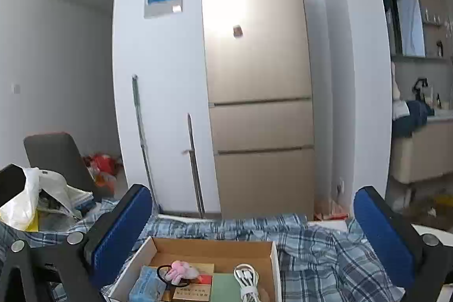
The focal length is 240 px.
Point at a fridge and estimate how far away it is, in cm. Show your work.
Pixel: (252, 2)
Opposite edges: (208, 89), (310, 82)
Size in pixels = sqrt((310 - 208)^2 + (89 - 82)^2) = 102 px
True size ≈ 50.8 cm
Depth = focal length * true size / size in pixels = 240 * 50.8 / 102 = 119.5 cm
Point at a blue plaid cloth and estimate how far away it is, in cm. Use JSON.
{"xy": [340, 297], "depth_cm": 26.3}
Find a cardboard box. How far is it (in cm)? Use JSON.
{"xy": [157, 252], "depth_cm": 39.7}
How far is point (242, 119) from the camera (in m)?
1.196
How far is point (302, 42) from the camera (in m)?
1.126
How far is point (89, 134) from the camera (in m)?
2.809
